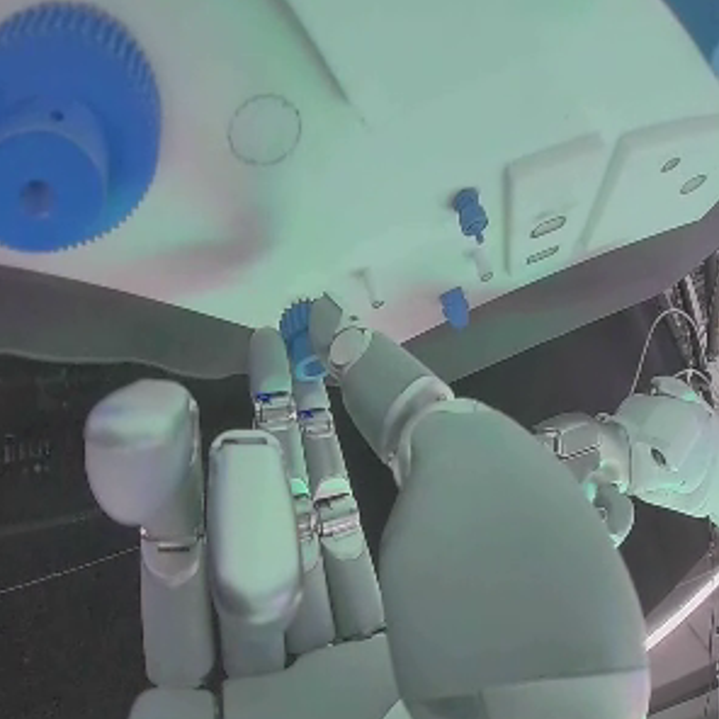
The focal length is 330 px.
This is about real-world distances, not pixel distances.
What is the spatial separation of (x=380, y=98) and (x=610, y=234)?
0.223 m

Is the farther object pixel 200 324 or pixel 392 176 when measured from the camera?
pixel 200 324

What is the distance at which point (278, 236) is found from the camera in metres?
0.146

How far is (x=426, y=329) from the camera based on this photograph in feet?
1.077

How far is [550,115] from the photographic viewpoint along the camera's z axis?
0.114m

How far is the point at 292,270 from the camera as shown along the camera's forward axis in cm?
17.3

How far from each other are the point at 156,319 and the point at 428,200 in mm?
147

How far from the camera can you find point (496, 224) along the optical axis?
0.612 ft

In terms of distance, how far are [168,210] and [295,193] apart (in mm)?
48

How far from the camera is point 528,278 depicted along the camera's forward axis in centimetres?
27.3

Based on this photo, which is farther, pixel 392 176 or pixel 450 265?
pixel 450 265

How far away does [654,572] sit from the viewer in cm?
86.3

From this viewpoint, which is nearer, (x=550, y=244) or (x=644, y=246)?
(x=550, y=244)

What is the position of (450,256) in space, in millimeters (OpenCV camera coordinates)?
(59, -56, 210)

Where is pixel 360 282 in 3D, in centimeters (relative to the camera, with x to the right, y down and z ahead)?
(0.1, -3.9, 20.8)

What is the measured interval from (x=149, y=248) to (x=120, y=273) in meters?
0.017

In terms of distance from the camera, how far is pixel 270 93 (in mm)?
88

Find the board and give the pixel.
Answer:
(428, 32)
